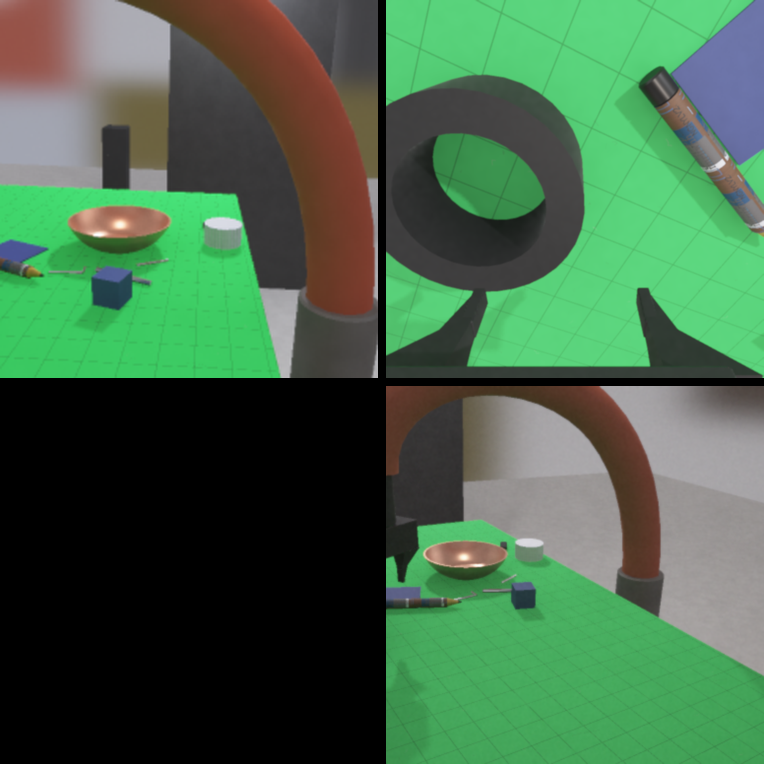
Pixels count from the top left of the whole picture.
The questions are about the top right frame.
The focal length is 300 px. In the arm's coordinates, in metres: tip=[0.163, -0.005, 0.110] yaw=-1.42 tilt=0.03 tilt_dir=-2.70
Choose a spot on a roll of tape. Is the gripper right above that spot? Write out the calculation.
Roll of tape: at (462, 234)
Where the gripper would land: (565, 215)
Error right in the image ≈ -0.063 m
Error up in the image ≈ 0.004 m
Image right, in the arm's axes = (cos(yaw), sin(yaw)) = (cos(-1.42), sin(-1.42)) = (0.150, -0.989)
Image up, in the arm's axes = (-sin(yaw), cos(yaw)) = (0.989, 0.150)
Move = error right · image right + error up · image up = -0.063 · (0.150, -0.989) + 0.004 · (0.989, 0.150) = (-0.005, 0.063) m
Goal = tip + move = (0.163, -0.005) + (-0.005, 0.063) = (0.158, 0.058) m
Distance to move = √((-0.005)² + 0.063²) = 0.063 m
Lined up (within 0.02 m)? 0.063 ≥ 0.02, so no
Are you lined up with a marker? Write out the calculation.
Marker: at (703, 146)
Where the gripper would land: (565, 215)
Error right in the image ≈ 0.079 m
Error up in the image ≈ 0.055 m
Image right, in the arm's axes = (cos(yaw), sin(yaw)) = (cos(-1.42), sin(-1.42)) = (0.150, -0.989)
Image up, in the arm's axes = (-sin(yaw), cos(yaw)) = (0.989, 0.150)
Move = error right · image right + error up · image up = 0.079 · (0.150, -0.989) + 0.055 · (0.989, 0.150) = (0.066, -0.070) m
Goal = tip + move = (0.163, -0.005) + (0.066, -0.070) = (0.229, -0.075) m
Distance to move = √(0.066² + (-0.070)²) = 0.096 m
Lined up (within 0.02 m)? 0.096 ≥ 0.02, so no
